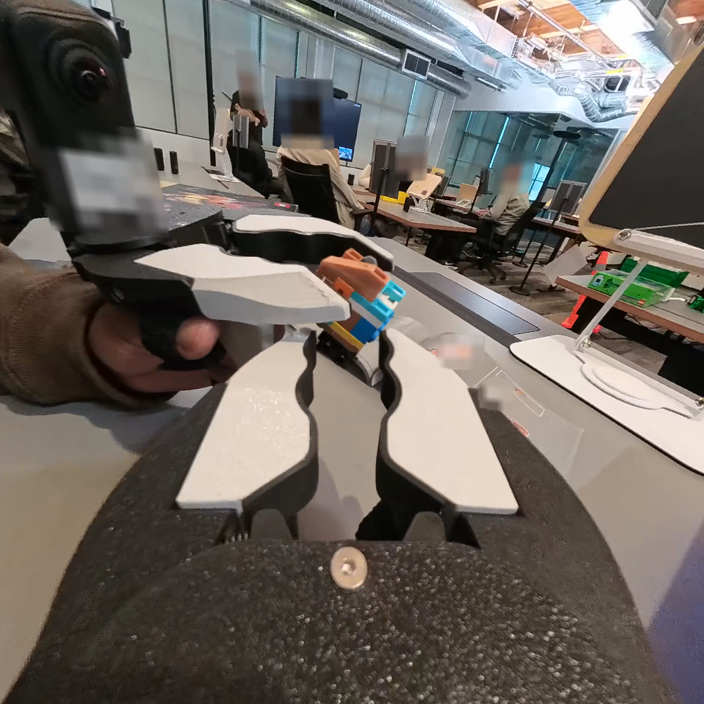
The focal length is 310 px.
Please report the distance between the lens and point [59, 417]. No need to be exact. Tell me briefly.
About 21 centimeters from the camera.
Between point [127, 2] and point [388, 317], how far is it? No need to be exact. Tell me briefly.
Looks like 688 centimeters.
Distance of point [648, 17] from the lens? No need to be exact. Tell me briefly.
Close to 290 centimeters.
